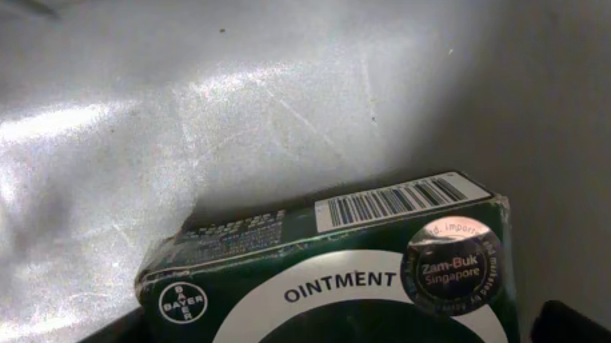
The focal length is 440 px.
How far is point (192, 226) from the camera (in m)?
0.10
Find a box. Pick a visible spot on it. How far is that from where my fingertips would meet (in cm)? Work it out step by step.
Where the fingertips would meet: at (346, 326), depth ≈ 9.5 cm
Box: at (330, 306), depth ≈ 7.7 cm
Ahead = object depth − fingertip depth = 7.7 − 9.5 = -1.8 cm
Right of the fingertips ≈ -0.3 cm
Down from the fingertips ≈ -1.0 cm
Straight-line distance = √(ahead² + right² + down²) = √((-1.8)² + (-0.3)² + (-1.0)²) = 2.1 cm
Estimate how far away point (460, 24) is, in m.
0.09
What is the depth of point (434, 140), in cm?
9.8
